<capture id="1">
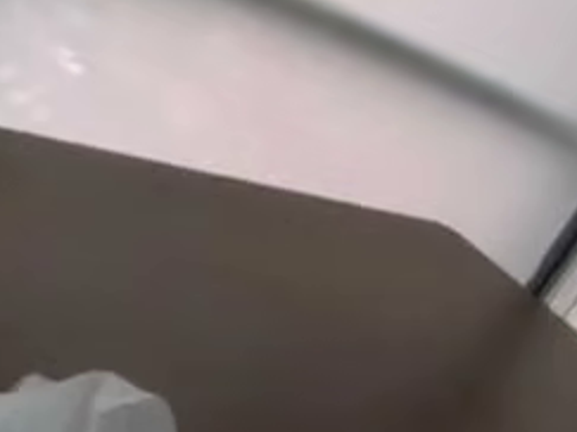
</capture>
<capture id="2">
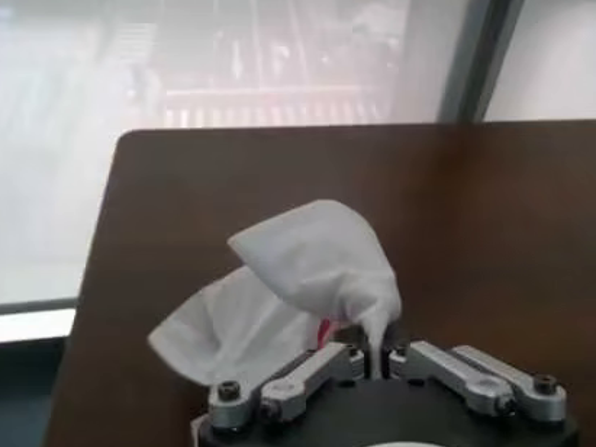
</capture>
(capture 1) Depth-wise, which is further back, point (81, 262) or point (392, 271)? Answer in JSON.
{"estimate": "point (392, 271)"}
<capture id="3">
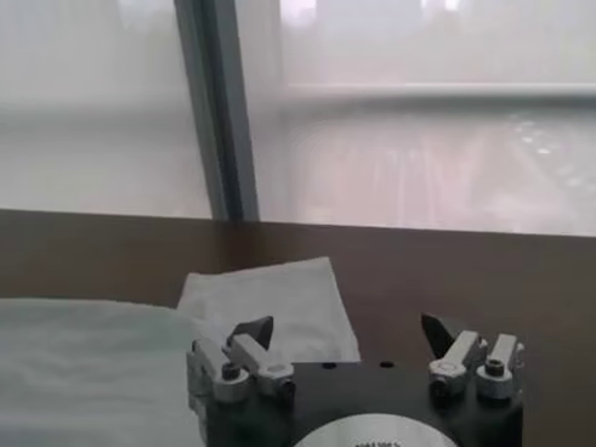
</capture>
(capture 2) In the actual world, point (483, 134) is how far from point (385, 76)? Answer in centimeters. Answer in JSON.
{"estimate_cm": 24.1}
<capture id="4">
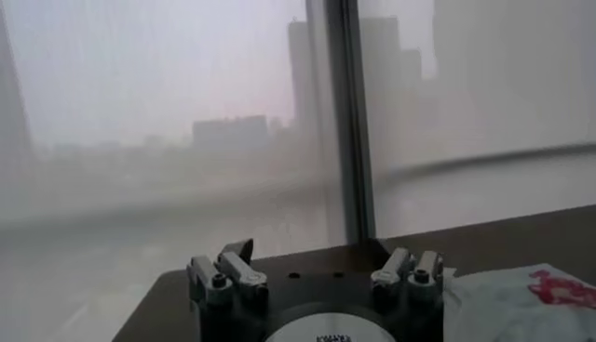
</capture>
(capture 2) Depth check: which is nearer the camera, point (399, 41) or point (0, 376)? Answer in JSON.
{"estimate": "point (399, 41)"}
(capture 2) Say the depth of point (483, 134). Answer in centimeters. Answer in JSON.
{"estimate_cm": 61.4}
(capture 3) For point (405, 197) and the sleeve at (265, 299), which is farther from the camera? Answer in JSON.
{"estimate": "point (405, 197)"}
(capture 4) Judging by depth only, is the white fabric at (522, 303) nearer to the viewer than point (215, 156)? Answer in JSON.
{"estimate": true}
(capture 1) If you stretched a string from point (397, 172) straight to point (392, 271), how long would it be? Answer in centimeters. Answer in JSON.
{"estimate_cm": 40.4}
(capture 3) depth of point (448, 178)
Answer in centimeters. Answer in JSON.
{"estimate_cm": 65.1}
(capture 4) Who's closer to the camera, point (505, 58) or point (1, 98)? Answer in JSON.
{"estimate": "point (1, 98)"}
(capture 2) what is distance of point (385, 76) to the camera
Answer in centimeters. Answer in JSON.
{"estimate_cm": 79.1}
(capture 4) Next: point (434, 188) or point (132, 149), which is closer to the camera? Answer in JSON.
{"estimate": "point (132, 149)"}
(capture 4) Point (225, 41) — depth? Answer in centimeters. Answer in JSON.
{"estimate_cm": 83.2}
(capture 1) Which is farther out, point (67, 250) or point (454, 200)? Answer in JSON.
{"estimate": "point (454, 200)"}
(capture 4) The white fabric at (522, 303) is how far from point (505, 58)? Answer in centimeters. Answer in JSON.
{"estimate_cm": 84.6}
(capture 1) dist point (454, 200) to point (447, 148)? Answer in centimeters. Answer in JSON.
{"estimate_cm": 9.5}
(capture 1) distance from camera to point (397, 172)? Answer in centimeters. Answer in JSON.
{"estimate_cm": 108.0}
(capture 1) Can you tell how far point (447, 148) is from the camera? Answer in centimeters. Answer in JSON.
{"estimate_cm": 111.2}
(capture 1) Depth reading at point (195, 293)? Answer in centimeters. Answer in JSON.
{"estimate_cm": 47.8}
